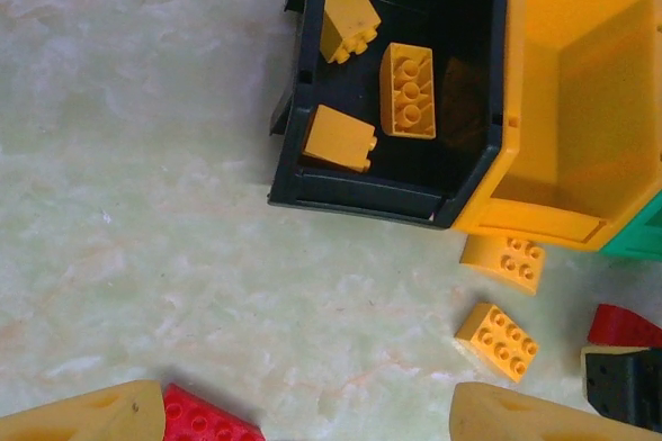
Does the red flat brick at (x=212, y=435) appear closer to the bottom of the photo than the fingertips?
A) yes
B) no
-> A)
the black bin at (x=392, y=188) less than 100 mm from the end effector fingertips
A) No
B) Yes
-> A)
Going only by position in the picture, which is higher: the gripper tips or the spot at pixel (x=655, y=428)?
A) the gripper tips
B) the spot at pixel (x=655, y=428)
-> A)
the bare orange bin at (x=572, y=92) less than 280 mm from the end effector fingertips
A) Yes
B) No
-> B)
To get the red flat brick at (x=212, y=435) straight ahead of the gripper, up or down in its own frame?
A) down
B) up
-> A)
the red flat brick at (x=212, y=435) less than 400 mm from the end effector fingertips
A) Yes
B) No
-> A)
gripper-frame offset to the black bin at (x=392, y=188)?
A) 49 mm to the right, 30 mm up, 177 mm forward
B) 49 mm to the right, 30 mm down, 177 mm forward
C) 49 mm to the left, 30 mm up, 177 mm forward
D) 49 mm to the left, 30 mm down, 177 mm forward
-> B)
